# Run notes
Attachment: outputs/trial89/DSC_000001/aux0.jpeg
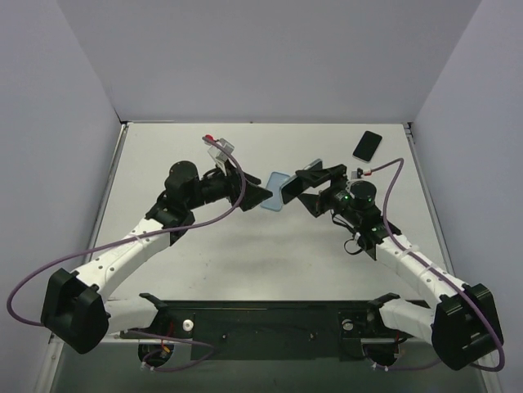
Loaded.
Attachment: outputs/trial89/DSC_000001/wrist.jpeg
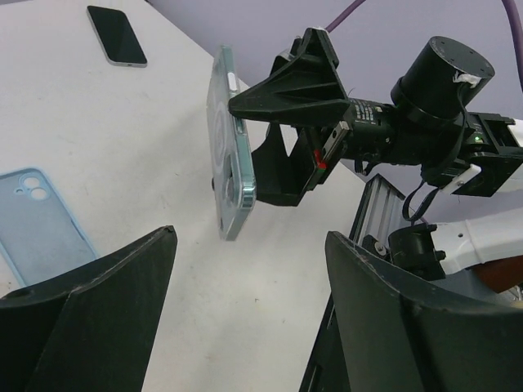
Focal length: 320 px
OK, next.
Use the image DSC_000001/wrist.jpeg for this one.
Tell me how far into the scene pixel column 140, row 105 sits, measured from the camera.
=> 533 mm
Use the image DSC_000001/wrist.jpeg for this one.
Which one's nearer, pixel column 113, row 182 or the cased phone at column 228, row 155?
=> The cased phone at column 228, row 155
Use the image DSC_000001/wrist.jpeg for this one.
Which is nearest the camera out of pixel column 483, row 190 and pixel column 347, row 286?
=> Pixel column 347, row 286
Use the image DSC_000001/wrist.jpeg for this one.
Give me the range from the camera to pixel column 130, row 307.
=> 102 mm
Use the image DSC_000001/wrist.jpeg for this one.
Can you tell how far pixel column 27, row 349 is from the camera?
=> 59 mm
